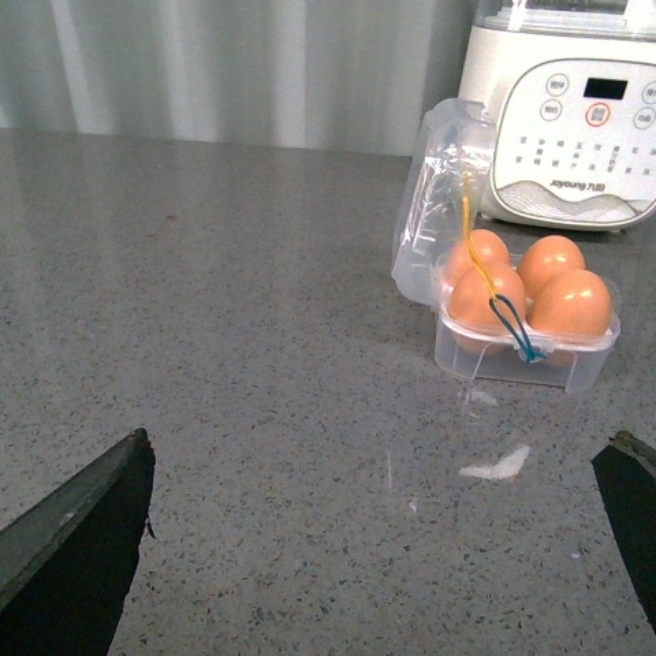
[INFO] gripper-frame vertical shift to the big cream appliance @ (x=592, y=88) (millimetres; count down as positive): -25
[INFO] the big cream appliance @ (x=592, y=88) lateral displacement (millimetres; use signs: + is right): 206
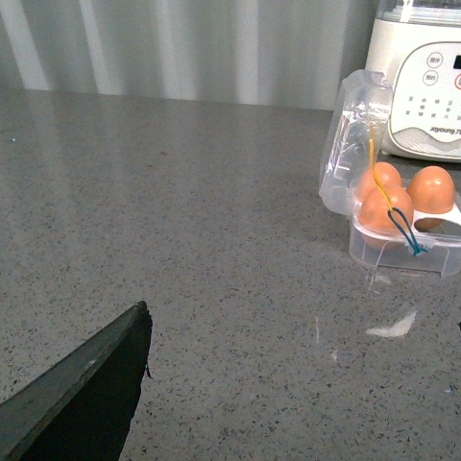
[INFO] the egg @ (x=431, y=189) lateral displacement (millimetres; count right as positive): 128
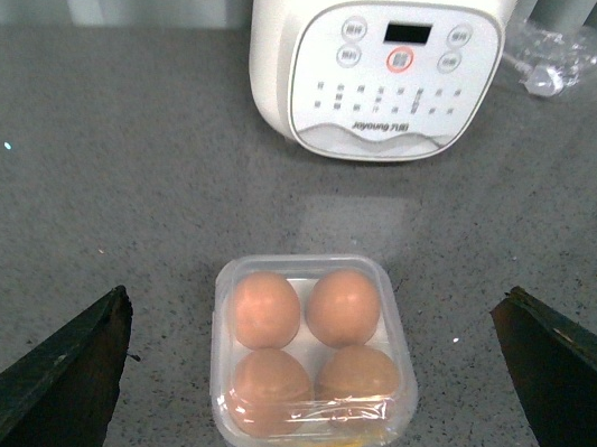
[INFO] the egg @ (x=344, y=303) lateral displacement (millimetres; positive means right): 30
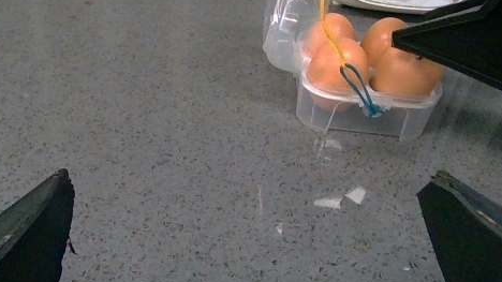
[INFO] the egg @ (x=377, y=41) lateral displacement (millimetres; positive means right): 123
